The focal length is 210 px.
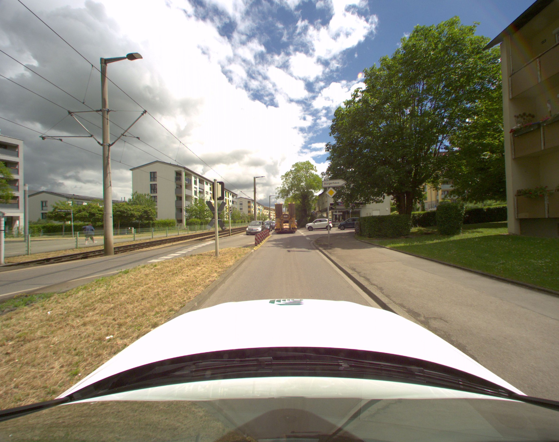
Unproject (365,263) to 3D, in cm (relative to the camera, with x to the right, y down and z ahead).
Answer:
(255, 136, 655)

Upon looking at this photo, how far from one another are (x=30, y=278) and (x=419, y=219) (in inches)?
956

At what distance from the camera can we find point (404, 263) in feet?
20.6

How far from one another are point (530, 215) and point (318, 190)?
90.5 feet

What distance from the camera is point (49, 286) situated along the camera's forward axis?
197 inches

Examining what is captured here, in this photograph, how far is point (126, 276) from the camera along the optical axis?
5516 millimetres

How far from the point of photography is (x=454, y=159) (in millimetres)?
12842

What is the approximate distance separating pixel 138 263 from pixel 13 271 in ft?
12.1

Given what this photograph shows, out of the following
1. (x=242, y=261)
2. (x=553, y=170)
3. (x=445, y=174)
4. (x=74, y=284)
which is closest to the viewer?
(x=74, y=284)

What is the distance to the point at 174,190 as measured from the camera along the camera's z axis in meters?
47.4

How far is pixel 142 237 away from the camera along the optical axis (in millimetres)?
23601

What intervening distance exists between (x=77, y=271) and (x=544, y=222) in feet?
57.6

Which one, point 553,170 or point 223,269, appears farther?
point 553,170

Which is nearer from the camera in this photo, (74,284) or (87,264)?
(74,284)

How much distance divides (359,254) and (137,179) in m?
54.6

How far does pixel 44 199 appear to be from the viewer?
159ft

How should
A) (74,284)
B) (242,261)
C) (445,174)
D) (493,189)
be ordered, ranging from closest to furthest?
(74,284)
(242,261)
(445,174)
(493,189)

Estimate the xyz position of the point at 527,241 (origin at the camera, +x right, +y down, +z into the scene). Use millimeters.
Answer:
(8811, 772, 7552)

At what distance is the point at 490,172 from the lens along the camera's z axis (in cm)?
1500

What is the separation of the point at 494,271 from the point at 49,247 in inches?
783

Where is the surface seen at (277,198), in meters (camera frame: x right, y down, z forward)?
(-1.18, -4.50, 44.85)

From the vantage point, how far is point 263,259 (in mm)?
8230

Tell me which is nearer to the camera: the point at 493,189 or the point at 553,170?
the point at 553,170
